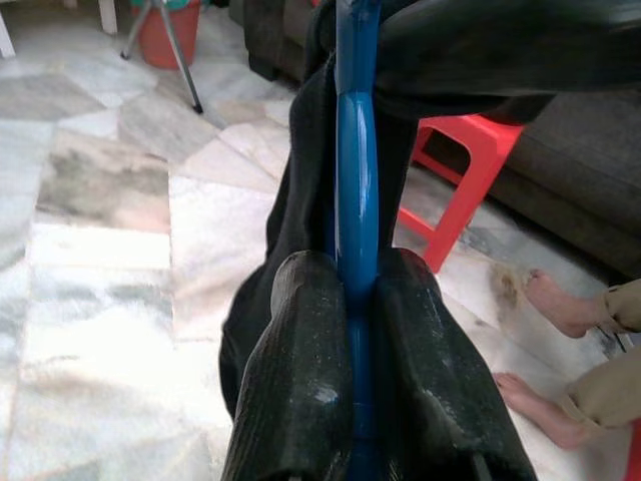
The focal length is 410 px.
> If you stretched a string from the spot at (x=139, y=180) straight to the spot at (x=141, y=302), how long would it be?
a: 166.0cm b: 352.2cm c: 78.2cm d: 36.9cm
d
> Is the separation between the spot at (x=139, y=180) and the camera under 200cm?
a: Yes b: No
a
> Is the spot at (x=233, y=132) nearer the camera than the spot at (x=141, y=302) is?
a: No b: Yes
a
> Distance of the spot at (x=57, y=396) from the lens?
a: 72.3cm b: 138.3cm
a
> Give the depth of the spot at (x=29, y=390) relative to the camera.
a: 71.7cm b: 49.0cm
a
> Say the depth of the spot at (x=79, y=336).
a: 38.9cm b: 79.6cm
b
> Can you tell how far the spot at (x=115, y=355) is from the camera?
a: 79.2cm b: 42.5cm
a
